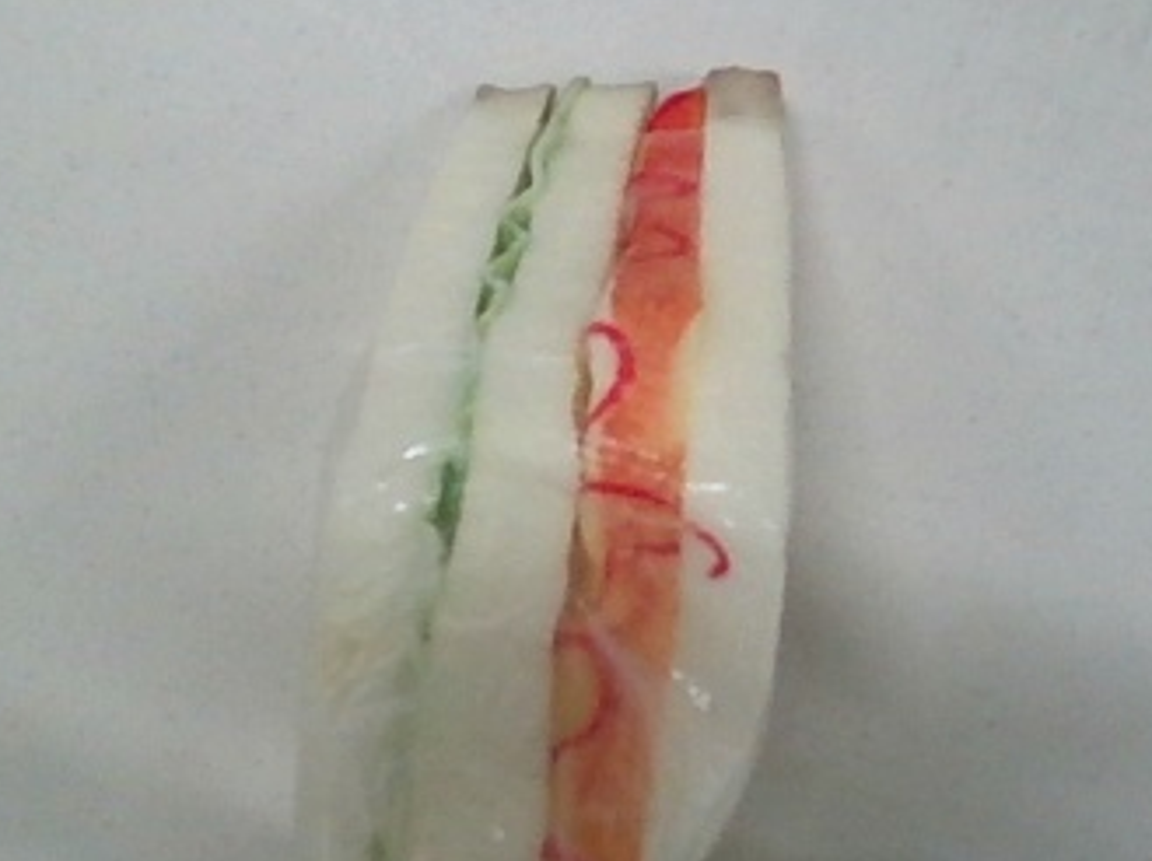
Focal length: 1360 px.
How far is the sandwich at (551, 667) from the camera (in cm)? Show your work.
Actual size ≈ 4.6 cm
Edge pixels: (311, 643), (771, 690)
Size in the image = √((771 − 311)² + (690 − 643)²) = 462 px
Depth = focal length × actual size / size in the image = 1360 × 4.6 / 462 = 13.5 cm
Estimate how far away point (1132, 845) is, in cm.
21.8
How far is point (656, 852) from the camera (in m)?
0.126
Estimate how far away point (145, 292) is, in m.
0.213
